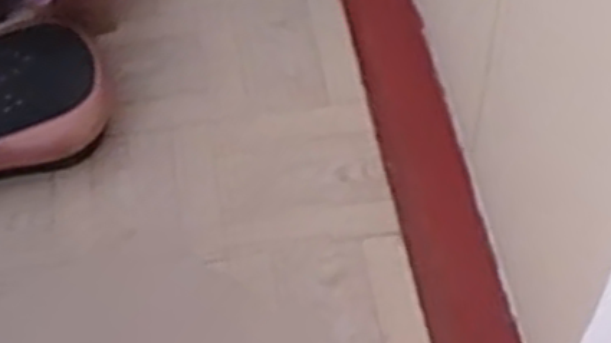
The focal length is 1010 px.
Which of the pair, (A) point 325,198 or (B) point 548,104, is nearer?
(B) point 548,104

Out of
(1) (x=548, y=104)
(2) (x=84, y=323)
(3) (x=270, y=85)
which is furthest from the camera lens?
(3) (x=270, y=85)

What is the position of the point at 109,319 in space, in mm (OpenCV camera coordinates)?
(-339, 256, 1752)

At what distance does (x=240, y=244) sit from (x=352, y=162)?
259mm

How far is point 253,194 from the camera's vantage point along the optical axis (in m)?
1.82

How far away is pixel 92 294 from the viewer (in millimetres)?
1768

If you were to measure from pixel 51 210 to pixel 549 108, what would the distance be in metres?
0.89

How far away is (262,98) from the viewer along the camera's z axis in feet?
6.33

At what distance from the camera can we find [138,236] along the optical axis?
1.81 metres

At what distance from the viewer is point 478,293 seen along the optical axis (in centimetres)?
164.2

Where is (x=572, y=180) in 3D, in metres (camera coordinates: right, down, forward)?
(0.403, 0.013, 1.549)

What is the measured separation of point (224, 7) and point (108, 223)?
532 millimetres

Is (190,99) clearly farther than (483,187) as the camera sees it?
Yes

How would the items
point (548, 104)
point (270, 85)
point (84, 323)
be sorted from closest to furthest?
1. point (548, 104)
2. point (84, 323)
3. point (270, 85)

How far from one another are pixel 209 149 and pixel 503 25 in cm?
63.6

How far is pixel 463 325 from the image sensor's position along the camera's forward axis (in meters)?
1.63

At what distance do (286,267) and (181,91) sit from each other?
42.0 cm

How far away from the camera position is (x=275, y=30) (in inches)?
79.73

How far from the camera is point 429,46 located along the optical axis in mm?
1901

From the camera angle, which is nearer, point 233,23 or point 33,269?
point 33,269

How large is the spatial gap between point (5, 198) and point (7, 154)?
8.1 cm

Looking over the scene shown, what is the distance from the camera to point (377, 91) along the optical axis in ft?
6.33

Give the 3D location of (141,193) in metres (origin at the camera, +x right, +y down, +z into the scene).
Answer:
(-0.299, 0.039, 1.838)
